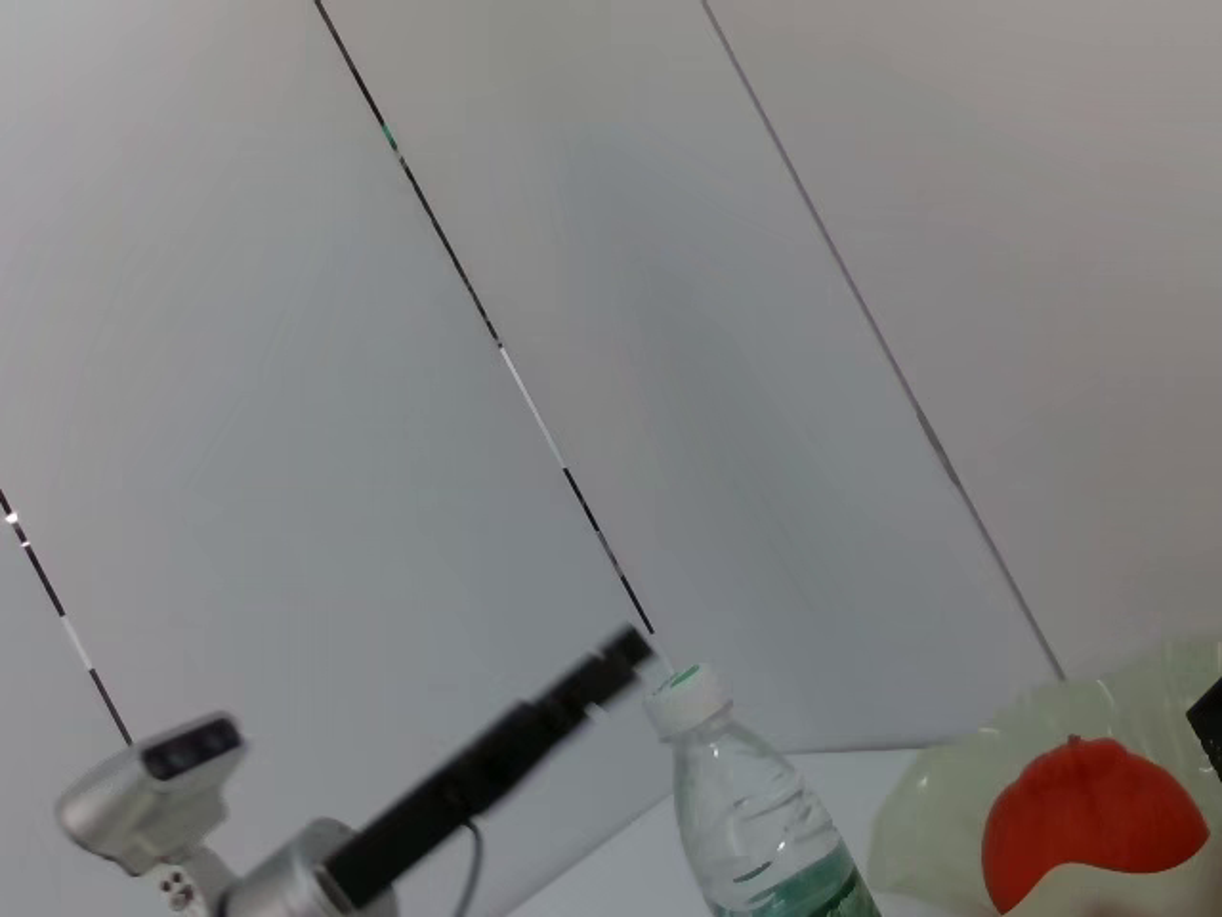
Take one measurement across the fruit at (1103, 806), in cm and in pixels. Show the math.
Real size ≈ 7.9 cm
Edges: (984, 838), (1180, 787)
Apparent size = sqrt((1180 - 984)^2 + (838 - 787)^2) = 203 px
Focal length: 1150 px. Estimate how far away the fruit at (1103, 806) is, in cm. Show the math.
Distance from the camera = focal length * real size / apparent size = 1150 * 7.9 / 203 = 44.8 cm
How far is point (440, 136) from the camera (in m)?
0.947
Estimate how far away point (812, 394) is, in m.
0.726
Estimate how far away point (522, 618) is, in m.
0.965
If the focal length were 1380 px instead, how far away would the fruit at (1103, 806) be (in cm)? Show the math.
Distance from the camera = focal length * real size / apparent size = 1380 * 7.9 / 203 = 53.7 cm
